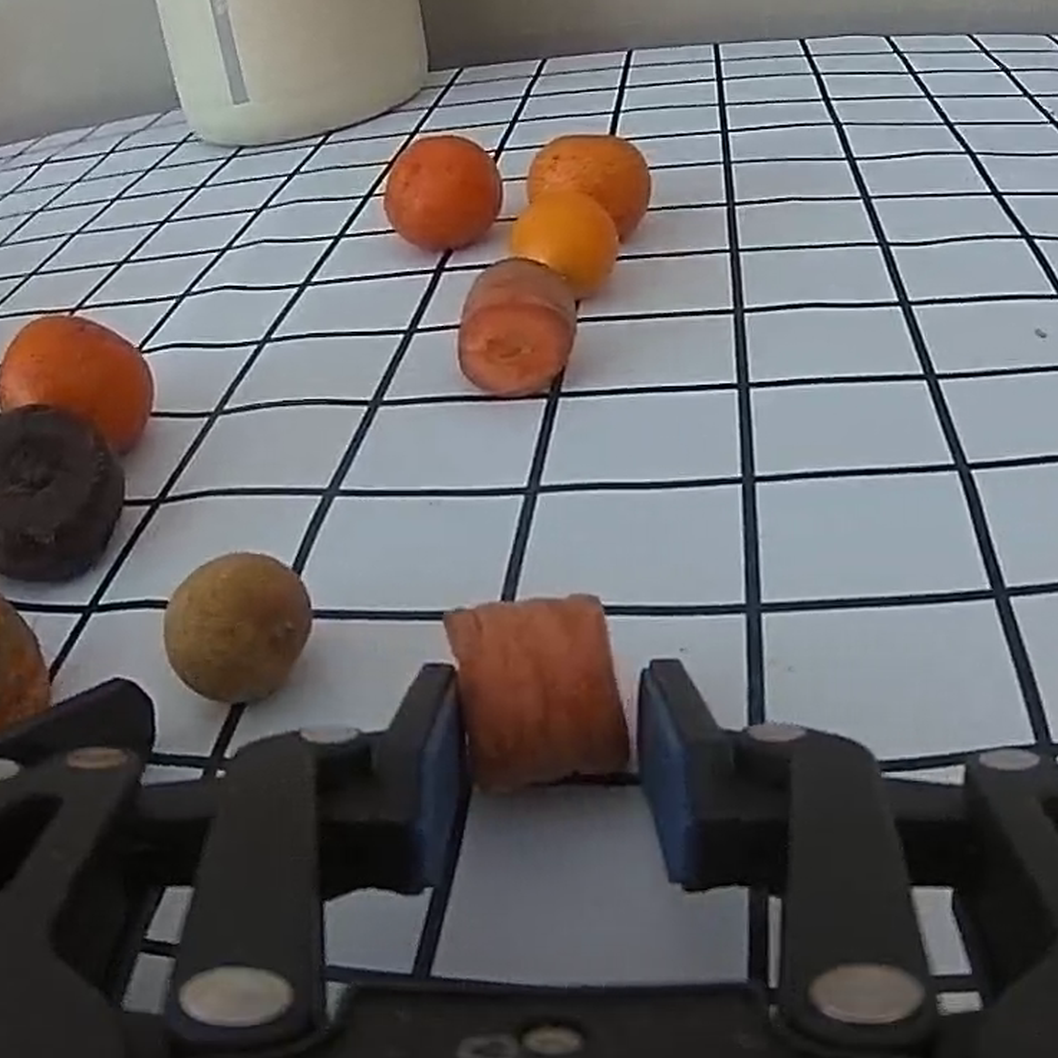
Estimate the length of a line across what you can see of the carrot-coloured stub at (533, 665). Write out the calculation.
True size ~ 2.4 cm
Edges: (522, 602), (555, 780)
Size in pixels = sqrt((555 - 522)**2 + (780 - 602)**2) = 181 px
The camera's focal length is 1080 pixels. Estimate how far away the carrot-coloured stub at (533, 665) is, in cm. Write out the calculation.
Depth = focal length * true size / size in pixels = 1080 * 2.4 / 181 = 14.3 cm
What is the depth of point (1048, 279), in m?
0.285
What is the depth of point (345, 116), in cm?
49.2
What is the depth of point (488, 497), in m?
0.233
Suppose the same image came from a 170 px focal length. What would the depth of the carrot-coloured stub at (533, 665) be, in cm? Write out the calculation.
Depth = focal length * true size / size in pixels = 170 * 2.4 / 181 = 2.3 cm
